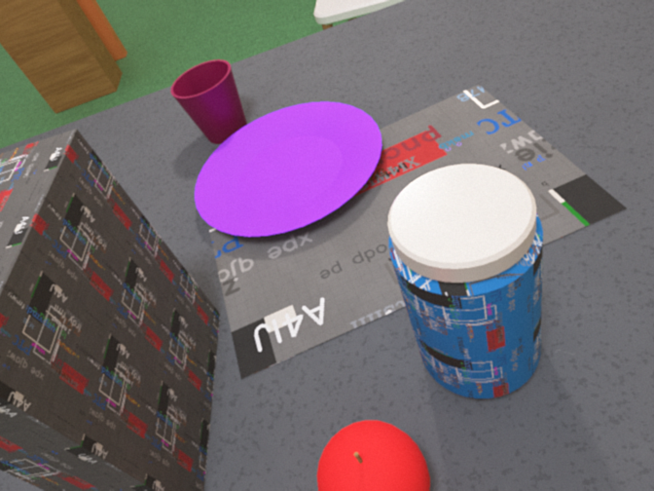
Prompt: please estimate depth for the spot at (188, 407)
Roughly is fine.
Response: ~361mm

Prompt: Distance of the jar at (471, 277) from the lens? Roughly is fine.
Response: ~250mm

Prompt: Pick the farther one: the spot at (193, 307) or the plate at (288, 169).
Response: The plate at (288, 169)

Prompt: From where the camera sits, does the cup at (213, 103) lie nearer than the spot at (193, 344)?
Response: No

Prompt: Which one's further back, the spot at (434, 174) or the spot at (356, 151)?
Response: The spot at (356, 151)

